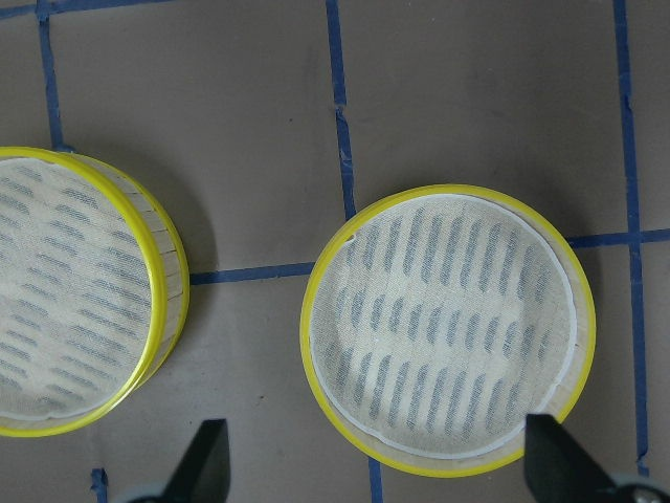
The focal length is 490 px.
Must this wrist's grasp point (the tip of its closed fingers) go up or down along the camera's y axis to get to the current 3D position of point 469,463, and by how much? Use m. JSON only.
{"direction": "down", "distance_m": 0.110}

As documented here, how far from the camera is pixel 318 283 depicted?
36.7 cm

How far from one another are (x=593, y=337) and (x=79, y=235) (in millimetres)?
407

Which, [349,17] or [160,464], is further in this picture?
[160,464]

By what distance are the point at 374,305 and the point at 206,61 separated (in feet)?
0.808

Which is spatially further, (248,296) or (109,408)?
(248,296)

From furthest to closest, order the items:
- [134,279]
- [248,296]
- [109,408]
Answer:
[248,296], [134,279], [109,408]

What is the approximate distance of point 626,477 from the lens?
429mm

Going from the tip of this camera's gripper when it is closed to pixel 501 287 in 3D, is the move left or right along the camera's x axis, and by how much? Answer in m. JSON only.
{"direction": "right", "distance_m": 0.121}

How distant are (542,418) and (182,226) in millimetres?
344

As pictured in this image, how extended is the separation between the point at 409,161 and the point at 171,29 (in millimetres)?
228

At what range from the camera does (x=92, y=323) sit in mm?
399

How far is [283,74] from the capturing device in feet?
1.334

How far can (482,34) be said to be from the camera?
1.317 feet

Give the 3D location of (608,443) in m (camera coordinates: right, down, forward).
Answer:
(0.239, 0.169, 0.427)

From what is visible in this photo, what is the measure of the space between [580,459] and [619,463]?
1.276ft

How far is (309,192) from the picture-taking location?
414mm

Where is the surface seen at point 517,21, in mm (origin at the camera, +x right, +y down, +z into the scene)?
(149, -190, 400)

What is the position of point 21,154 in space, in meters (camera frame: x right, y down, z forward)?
(-0.234, -0.072, 0.359)

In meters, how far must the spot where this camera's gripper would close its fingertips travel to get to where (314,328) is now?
0.223

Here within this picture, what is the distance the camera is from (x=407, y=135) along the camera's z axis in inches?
16.11

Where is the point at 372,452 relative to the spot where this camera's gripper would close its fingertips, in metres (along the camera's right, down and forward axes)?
(0.015, 0.099, 0.219)

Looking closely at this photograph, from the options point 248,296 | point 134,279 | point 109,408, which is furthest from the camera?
point 248,296

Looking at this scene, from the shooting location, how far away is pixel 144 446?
0.433 meters

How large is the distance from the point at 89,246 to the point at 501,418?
365 millimetres

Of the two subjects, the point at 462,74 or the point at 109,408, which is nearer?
the point at 109,408

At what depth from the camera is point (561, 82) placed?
404 mm
